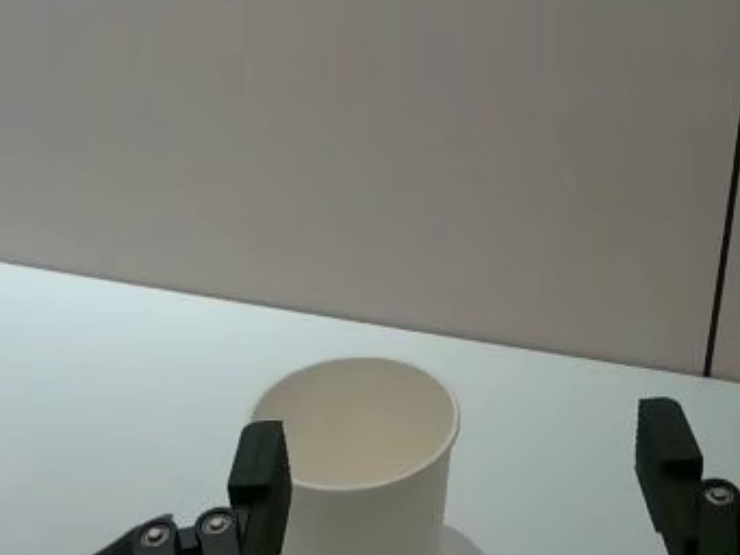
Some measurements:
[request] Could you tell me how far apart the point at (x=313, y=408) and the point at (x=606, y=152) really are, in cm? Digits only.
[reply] 24.5
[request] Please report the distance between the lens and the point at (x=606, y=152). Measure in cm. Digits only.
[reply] 51.4
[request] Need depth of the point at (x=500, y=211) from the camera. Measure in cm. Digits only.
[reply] 56.2
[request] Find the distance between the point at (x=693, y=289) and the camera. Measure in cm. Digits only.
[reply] 53.7
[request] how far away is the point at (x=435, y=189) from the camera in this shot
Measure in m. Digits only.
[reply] 0.572
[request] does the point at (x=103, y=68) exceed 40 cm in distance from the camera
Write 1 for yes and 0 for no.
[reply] 1
